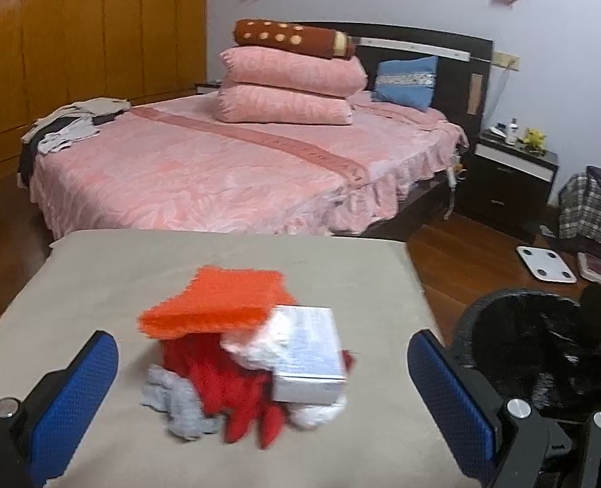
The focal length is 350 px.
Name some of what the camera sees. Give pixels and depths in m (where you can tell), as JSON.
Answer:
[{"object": "orange foam net", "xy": [215, 302]}, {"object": "floor scale", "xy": [546, 264], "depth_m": 1.468}, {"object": "white box", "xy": [310, 356], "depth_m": 0.284}, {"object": "grey scrap", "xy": [175, 399], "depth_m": 0.264}, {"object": "pink bed", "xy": [233, 166], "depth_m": 0.993}, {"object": "nightstand", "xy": [515, 177], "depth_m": 1.592}]

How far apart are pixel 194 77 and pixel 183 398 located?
146.65 inches

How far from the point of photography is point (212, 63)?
3.311 metres

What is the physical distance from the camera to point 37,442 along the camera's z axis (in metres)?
0.054

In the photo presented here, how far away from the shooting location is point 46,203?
120.7 centimetres

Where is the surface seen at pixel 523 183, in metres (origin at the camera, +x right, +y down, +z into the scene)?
(1.179, -0.306, 1.574)

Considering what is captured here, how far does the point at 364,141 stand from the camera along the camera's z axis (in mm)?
1344

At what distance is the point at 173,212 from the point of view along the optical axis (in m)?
0.721

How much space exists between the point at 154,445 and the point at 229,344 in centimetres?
12.5

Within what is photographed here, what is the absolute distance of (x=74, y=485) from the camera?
0.656ft

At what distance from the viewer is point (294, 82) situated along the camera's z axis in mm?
1397

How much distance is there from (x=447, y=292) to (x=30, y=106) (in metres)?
3.196

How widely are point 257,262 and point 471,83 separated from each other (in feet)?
6.527

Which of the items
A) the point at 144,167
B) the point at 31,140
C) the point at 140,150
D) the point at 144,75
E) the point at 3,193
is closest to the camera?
the point at 144,167

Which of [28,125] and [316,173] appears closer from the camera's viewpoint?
[316,173]

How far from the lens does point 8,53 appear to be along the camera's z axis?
1.762 meters

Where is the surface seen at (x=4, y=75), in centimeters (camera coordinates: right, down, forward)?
(-230.5, -135.9, 181.8)

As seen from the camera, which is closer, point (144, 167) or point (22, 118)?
point (144, 167)
